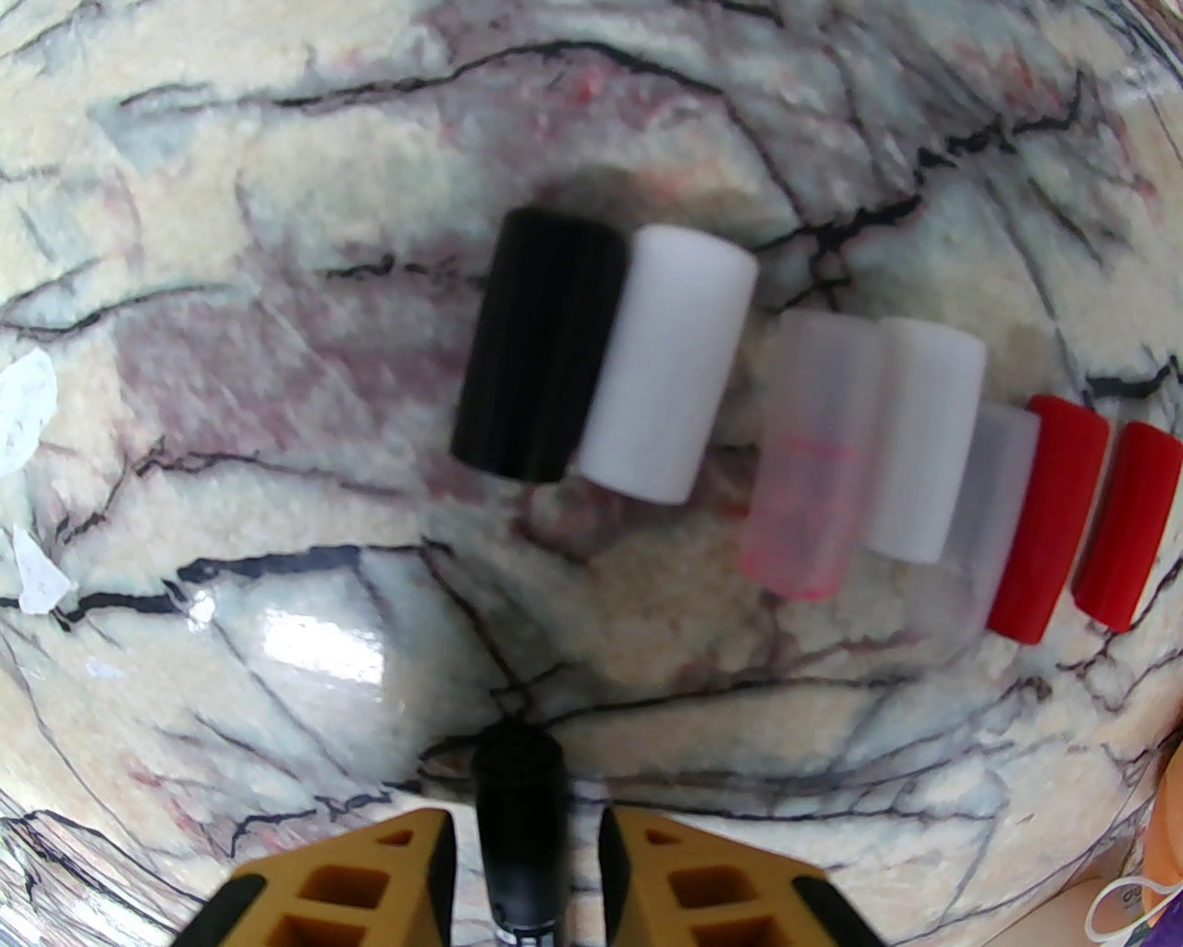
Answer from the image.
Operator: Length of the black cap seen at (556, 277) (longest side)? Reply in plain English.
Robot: 31 millimetres.
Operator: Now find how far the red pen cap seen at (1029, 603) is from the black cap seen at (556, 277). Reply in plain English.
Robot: Straight line: 85 millimetres.
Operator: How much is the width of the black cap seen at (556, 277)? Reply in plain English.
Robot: Probably around 15 millimetres.
